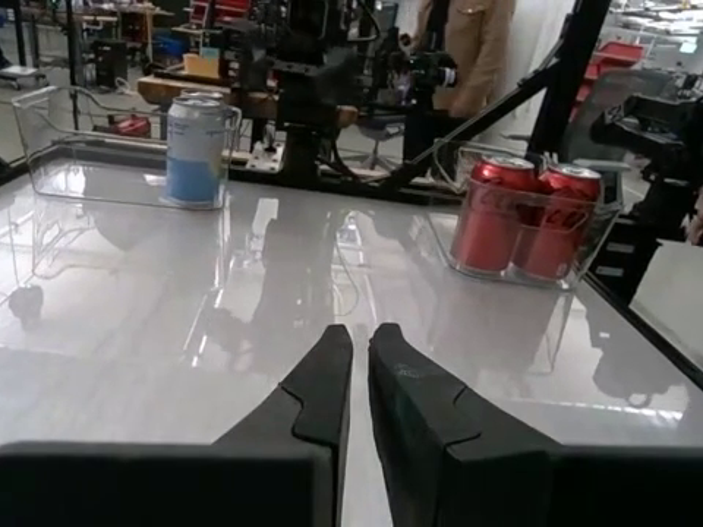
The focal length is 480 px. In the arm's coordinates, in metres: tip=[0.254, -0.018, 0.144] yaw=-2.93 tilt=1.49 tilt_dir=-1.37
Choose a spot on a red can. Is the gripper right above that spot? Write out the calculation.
Red can: pixel (503, 173)
Where the gripper would land: below the picture
Error right in the picture ~ 0.180 m
Error up in the picture ~ 0.389 m
Picture right, in the arm's axes = (cos(yaw), sin(yaw)) = (cos(-2.93), sin(-2.93)) = (-0.978, -0.210)
Picture up, in the arm's axes = (-sin(yaw), cos(yaw)) = (0.210, -0.978)
Move = error right * picture right + error up * picture up = 0.180 * (-0.978, -0.210) + 0.389 * (0.210, -0.978) = (-0.094, -0.418) m
Target = tip + move = (0.254, -0.018) + (-0.094, -0.418) = (0.160, -0.436) m
Length of the move = sqrt((-0.094)**2 + (-0.418)**2) = 0.428 m
Lined up (within 0.02 m)? 0.428 >= 0.02, so no
